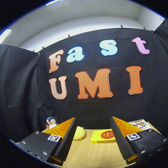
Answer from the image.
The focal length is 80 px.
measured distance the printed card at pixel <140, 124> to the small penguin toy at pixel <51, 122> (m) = 0.777
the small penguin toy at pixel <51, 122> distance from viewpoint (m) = 0.591
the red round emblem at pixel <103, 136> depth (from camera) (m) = 0.420
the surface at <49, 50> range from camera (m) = 1.087
